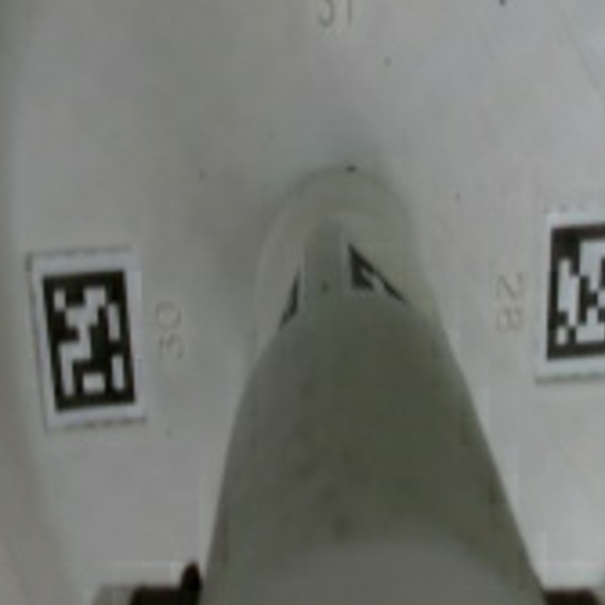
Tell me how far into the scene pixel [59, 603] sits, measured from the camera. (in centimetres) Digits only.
15.6
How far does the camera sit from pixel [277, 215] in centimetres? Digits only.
13.9
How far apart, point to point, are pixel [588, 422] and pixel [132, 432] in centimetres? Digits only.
11.8
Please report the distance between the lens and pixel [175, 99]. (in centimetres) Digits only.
13.5
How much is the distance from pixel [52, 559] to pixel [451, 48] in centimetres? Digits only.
12.5
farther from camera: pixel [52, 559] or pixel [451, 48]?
pixel [52, 559]
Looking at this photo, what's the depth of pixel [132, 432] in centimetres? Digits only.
14.8
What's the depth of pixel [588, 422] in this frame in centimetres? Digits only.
14.7
